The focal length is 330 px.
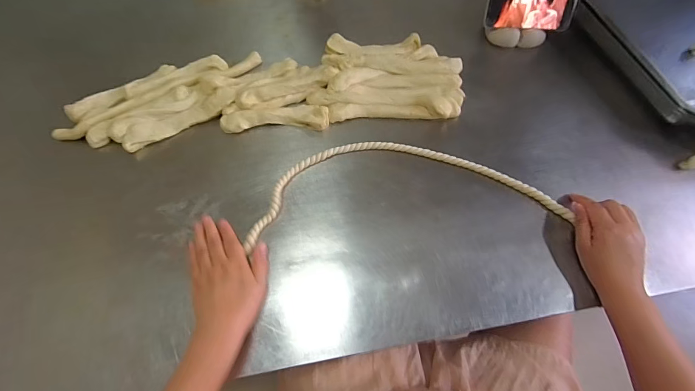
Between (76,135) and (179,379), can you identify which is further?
(76,135)

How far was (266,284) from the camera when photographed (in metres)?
0.429

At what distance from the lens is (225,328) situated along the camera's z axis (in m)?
0.379

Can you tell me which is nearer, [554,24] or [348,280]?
[348,280]

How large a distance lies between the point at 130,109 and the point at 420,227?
0.500m

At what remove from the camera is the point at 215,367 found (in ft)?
1.194

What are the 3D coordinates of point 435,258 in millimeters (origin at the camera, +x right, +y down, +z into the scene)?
(120, 86, 453)

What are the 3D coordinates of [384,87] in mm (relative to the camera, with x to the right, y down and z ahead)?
(64, -185, 565)

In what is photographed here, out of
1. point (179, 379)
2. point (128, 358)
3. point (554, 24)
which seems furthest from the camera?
point (554, 24)

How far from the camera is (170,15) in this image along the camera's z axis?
718 mm

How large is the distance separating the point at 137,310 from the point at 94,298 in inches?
2.52

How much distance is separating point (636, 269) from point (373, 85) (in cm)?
44.8

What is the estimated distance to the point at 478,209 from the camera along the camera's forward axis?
1.569 ft

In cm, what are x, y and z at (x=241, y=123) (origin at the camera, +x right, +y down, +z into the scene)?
(-17.1, -11.5, 53.3)

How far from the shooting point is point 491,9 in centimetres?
61.5

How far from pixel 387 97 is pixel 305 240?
0.911 feet

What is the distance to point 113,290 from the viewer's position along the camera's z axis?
43.5cm

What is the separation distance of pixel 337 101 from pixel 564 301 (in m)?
0.438

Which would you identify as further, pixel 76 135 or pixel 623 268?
pixel 76 135

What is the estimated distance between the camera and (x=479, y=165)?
50.0 centimetres

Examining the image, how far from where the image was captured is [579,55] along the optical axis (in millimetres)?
637

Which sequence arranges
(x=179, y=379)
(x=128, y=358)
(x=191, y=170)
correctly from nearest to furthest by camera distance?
(x=179, y=379) → (x=128, y=358) → (x=191, y=170)

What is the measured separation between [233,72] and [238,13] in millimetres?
223
